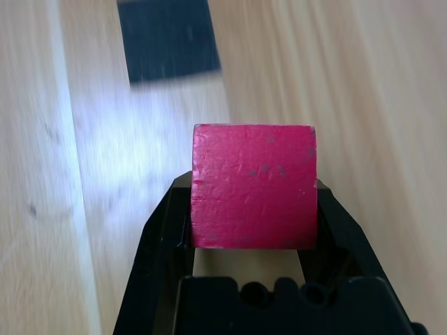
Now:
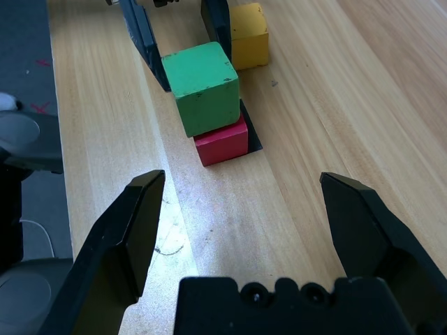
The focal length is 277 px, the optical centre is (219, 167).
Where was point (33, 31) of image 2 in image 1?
out of view
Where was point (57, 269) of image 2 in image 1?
out of view
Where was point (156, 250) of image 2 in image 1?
[29, 211]
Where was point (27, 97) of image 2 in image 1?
out of view
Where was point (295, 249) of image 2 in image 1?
hidden
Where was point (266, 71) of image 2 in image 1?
out of view
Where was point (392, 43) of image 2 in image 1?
out of view
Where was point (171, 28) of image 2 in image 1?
out of view
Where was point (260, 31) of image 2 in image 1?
out of view
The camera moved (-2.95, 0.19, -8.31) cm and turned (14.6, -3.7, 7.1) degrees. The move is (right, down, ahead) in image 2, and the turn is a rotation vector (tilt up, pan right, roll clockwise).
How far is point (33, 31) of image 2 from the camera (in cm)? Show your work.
Same point in image 1: out of view, so can't triangulate
Estimated depth ≈ 153.3 cm
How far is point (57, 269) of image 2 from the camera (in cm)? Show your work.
Same point in image 1: out of view, so can't triangulate
Estimated depth ≈ 32.3 cm
